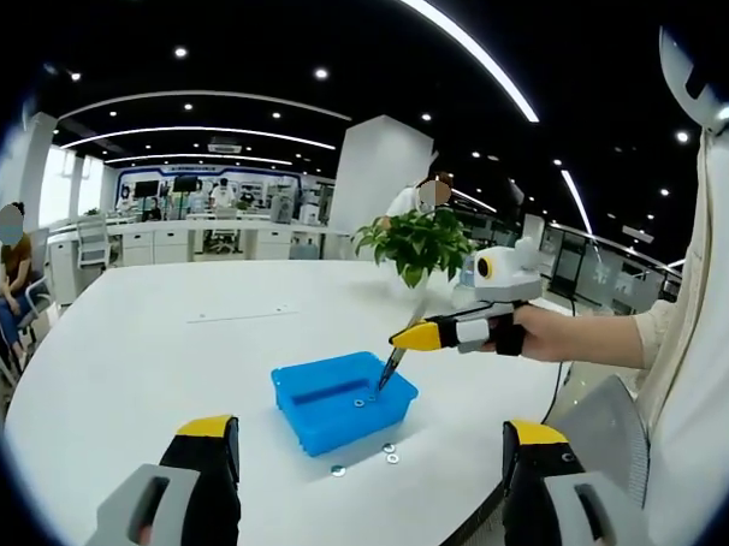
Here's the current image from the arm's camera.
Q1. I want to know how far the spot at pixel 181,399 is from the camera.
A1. Close to 25.4cm.

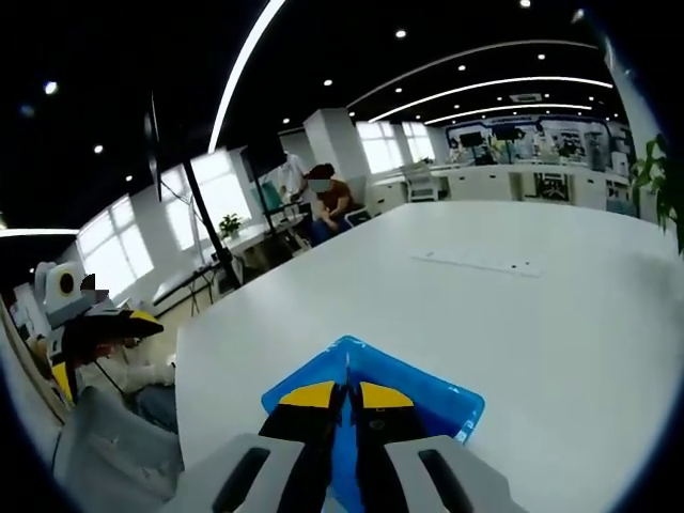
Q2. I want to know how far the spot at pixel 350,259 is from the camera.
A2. Close to 61.6cm.

